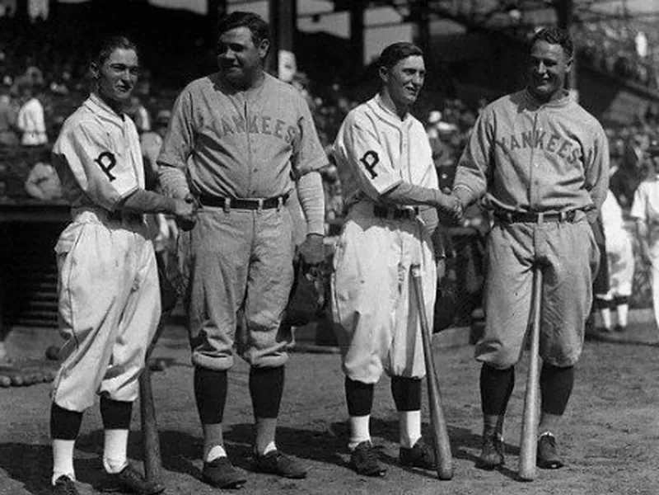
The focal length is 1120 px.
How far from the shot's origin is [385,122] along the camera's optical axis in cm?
549

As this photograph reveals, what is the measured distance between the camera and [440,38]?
34719 millimetres

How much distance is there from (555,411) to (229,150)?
2120 mm

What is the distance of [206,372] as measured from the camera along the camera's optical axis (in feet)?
17.1

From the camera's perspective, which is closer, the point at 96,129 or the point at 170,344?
the point at 96,129

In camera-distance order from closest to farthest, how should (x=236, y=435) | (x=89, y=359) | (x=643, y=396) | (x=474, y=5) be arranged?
1. (x=89, y=359)
2. (x=236, y=435)
3. (x=643, y=396)
4. (x=474, y=5)

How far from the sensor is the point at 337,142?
562 cm

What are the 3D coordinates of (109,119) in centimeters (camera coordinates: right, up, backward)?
(-97, 56, -494)

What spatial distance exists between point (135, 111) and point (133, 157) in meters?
11.4

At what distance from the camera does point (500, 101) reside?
569cm

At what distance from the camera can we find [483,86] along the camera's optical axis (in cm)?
3341

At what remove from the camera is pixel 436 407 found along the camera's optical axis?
5.38 metres

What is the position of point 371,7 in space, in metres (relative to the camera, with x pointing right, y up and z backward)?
(1.21, 6.83, -32.00)

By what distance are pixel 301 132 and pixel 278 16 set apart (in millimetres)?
14735

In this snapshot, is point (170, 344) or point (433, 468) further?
point (170, 344)

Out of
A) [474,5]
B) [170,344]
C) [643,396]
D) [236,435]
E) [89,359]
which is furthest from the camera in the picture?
[474,5]

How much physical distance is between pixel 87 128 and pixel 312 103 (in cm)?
1552

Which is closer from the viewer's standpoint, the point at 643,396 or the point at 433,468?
the point at 433,468

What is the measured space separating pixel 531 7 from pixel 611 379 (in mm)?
22525

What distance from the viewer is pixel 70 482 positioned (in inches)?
191

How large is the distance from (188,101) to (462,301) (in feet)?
18.6

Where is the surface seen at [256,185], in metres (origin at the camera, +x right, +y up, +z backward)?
(-0.34, 0.29, -5.21)

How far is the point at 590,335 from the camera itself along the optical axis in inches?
466
